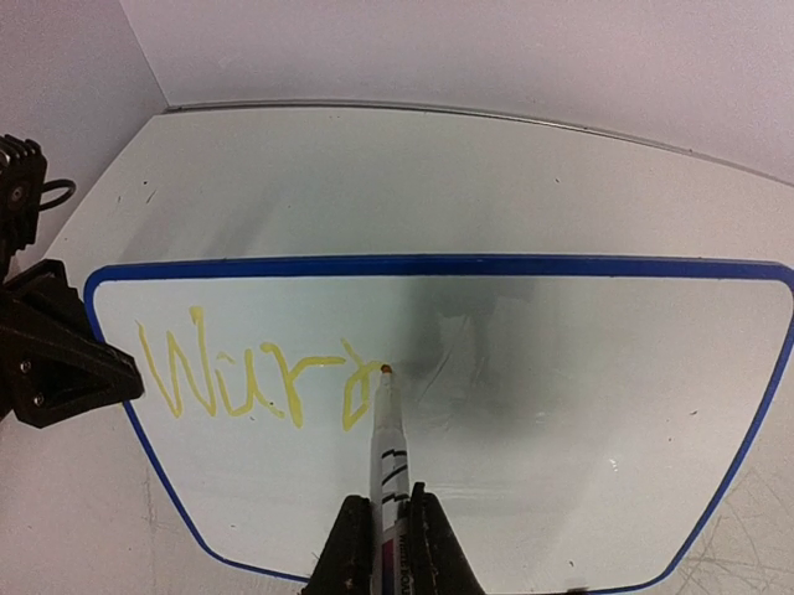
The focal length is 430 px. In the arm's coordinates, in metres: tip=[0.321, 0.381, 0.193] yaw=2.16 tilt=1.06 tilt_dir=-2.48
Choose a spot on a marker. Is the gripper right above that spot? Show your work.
Marker: pixel (390, 486)
Going straight down, the gripper lands at: (430, 535)
Error right in the image: about -0.002 m
Error up in the image: about 0.006 m
Image right, in the arm's axes = (cos(yaw), sin(yaw)) = (cos(2.16), sin(2.16)) = (-0.556, 0.831)
Image up, in the arm's axes = (-sin(yaw), cos(yaw)) = (-0.831, -0.556)
Move = error right * image right + error up * image up = -0.002 * (-0.556, 0.831) + 0.006 * (-0.831, -0.556) = (-0.004, -0.005) m
Goal = tip + move = (0.321, 0.381) + (-0.004, -0.005) = (0.317, 0.376) m
Distance to move = sqrt((-0.004)^2 + (-0.005)^2) = 0.006 m
Lined up (within 0.02 m)? 0.006 < 0.02, so yes
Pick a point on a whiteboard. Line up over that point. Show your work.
Whiteboard: pixel (577, 415)
Going straight down, the gripper lands at: (430, 535)
Error right in the image: about 0.062 m
Error up in the image: about 0.034 m
Image right, in the arm's axes = (cos(yaw), sin(yaw)) = (cos(2.16), sin(2.16)) = (-0.556, 0.831)
Image up, in the arm's axes = (-sin(yaw), cos(yaw)) = (-0.831, -0.556)
Move = error right * image right + error up * image up = 0.062 * (-0.556, 0.831) + 0.034 * (-0.831, -0.556) = (-0.063, 0.033) m
Goal = tip + move = (0.321, 0.381) + (-0.063, 0.033) = (0.258, 0.414) m
Distance to move = sqrt((-0.063)^2 + 0.033^2) = 0.071 m
Lined up before moving (within 0.02 m)? 0.071 >= 0.02, so no
